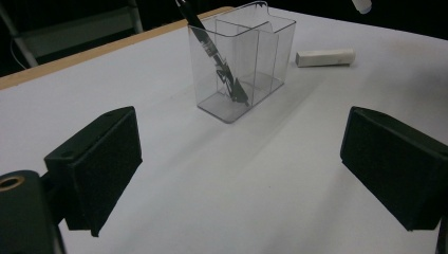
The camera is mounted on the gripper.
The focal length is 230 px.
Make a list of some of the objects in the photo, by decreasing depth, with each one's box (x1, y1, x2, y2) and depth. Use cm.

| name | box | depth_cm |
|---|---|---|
| white rectangular block | [296, 49, 355, 67] | 36.1 |
| clear plastic pen holder | [189, 1, 296, 123] | 23.5 |
| black pen | [175, 0, 249, 106] | 23.4 |

